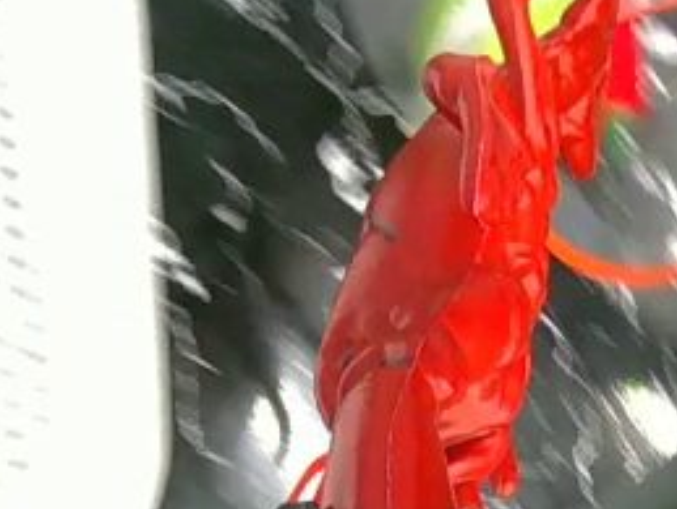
> Where along the depth axis is the surface at [375, 92], counting from the camera (inches)?
18.7 inches
> Find out if the surface at [304, 199] is farther than 10 inches from the camera
Yes
> How far away does the surface at [325, 66] sit from the point where this was shot (inches)?
18.5 inches
> How far away from the viewer does the surface at [673, 455] sit (inches)?
18.9 inches
